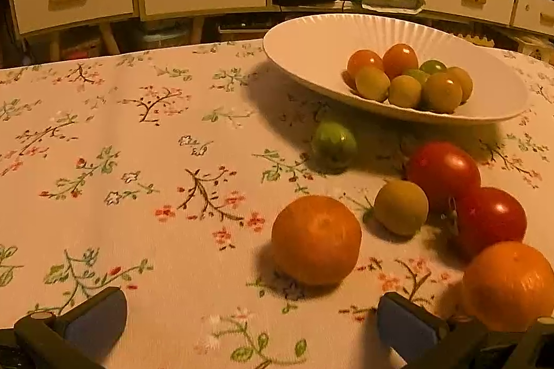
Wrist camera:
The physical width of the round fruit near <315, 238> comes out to 0.035 metres.
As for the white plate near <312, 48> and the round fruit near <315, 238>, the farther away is the white plate.
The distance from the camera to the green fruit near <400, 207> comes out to 0.175 metres.
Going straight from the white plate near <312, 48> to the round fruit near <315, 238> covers 0.218 metres.
